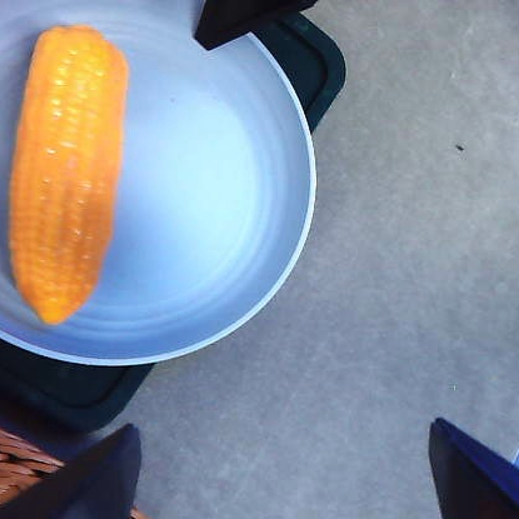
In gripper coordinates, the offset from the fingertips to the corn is 104mm left, 39mm up and 169mm forward.
